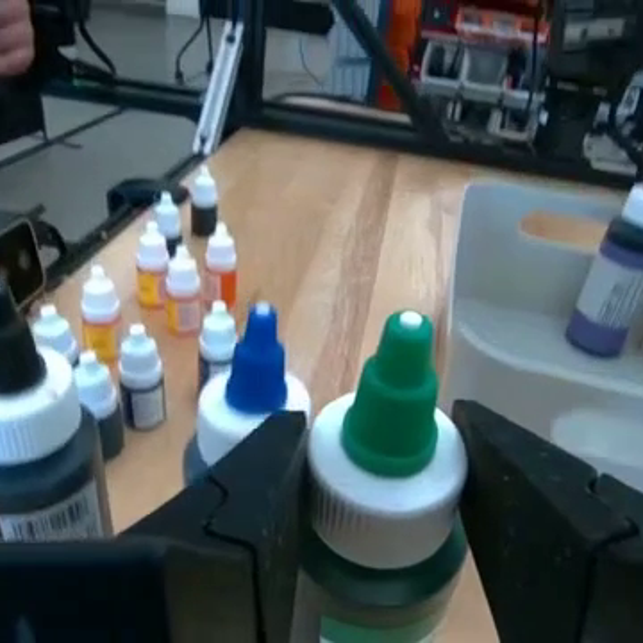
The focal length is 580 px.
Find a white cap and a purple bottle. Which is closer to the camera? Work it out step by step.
White cap: pixel (93, 374), depth ≈ 22.1 cm
Purple bottle: pixel (636, 247), depth ≈ 30.6 cm
Comparison: 22.1 < 30.6
Answer: white cap
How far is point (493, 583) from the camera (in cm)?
8.6
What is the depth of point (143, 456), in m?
0.245
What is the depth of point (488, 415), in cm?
9.8
